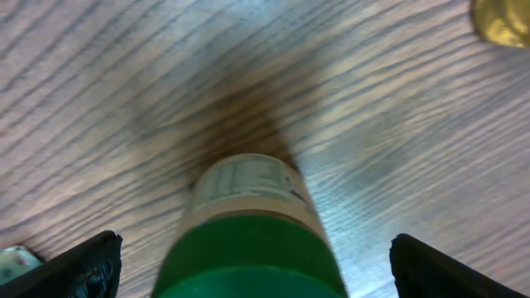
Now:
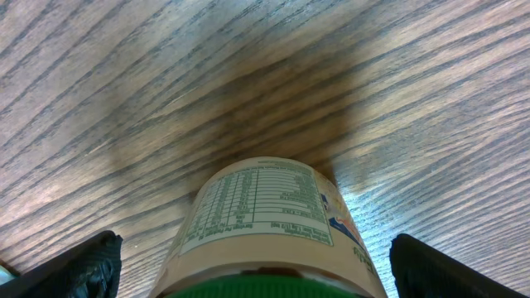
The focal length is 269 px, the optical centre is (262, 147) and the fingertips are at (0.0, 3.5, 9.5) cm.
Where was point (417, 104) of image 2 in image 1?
[355, 114]
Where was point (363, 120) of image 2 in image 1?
[318, 126]
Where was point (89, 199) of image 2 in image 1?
[107, 191]
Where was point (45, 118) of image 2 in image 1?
[76, 127]
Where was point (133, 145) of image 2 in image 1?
[145, 147]
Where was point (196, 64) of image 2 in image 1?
[197, 85]
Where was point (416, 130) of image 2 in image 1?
[356, 132]
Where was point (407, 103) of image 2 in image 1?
[348, 113]
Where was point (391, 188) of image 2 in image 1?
[342, 176]
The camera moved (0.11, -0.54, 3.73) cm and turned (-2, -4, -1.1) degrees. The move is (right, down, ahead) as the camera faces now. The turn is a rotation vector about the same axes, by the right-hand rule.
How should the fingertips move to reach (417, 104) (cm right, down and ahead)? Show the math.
Match in image 1: (355, 114)
Lens distortion: small
Corrected for the turn = (355, 114) rotated by (2, 4, 1.1) degrees = (378, 105)
Shift in x = 378 - 417 = -39 px
Pixels from centre = 378 - 262 = 116 px
Depth = (focal length * move right - pixels from centre * move ahead) / shift = (269 * 0.11 - 116 * 3.73) / (-39) = (29.59 - 432.68) / (-39) = -403.09 / (-39) = 10.3 cm
Right of the camera = (x - centre x) * depth / focal length = (417 - 262) * 10.3 / 269 = 5.9 cm
Down from the camera = (y - centre y) * depth / focal length = (104 - 147) * 10.3 / 269 = -1.6 cm
Offset = (right, down, depth) - fingertips = (5.9, -1.6, 10.3) - (0.0, 3.5, 9.5) = (5.9, -5.1, 0.8) cm
Between the fingers? no
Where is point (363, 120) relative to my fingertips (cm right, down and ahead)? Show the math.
Match in image 1: (318, 126)
Lens distortion: small
Corrected for the turn = (318, 126) rotated by (2, 4, 1.1) degrees = (339, 117)
Shift in x = 339 - 363 = -24 px
Pixels from centre = 339 - 262 = 77 px
Depth = (focal length * move right - pixels from centre * move ahead) / shift = (269 * 0.11 - 77 * 3.73) / (-24) = (29.59 - 287.21) / (-24) = -257.62 / (-24) = 10.7 cm
Right of the camera = (x - centre x) * depth / focal length = (363 - 262) * 10.7 / 269 = 4.0 cm
Down from the camera = (y - centre y) * depth / focal length = (120 - 147) * 10.7 / 269 = -1.1 cm
Offset = (right, down, depth) - fingertips = (4.0, -1.1, 10.7) - (0.0, 3.5, 9.5) = (4.0, -4.6, 1.2) cm
Between the fingers? no
